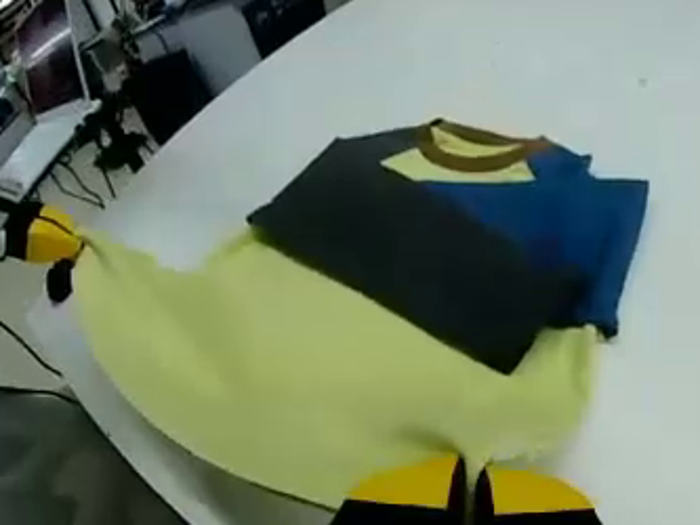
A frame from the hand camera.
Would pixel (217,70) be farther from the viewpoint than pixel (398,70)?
yep

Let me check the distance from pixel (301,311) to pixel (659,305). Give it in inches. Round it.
11 inches

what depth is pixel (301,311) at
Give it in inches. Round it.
14 inches

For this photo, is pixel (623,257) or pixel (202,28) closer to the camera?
pixel (623,257)

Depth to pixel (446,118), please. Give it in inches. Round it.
19 inches

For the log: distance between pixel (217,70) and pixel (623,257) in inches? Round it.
99 inches

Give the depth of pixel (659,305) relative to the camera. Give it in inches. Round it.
10 inches

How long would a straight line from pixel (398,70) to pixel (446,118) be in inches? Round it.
7 inches

